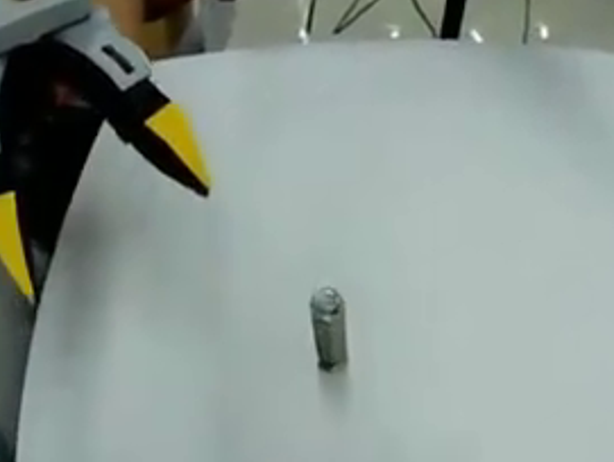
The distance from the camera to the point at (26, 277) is 17.7 centimetres.
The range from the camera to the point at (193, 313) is 28.3 centimetres.
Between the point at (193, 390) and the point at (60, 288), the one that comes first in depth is the point at (193, 390).
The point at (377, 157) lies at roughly 37.6 centimetres from the camera.
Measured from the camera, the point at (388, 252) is 30.7 centimetres away.
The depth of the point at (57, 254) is 32.8 centimetres.
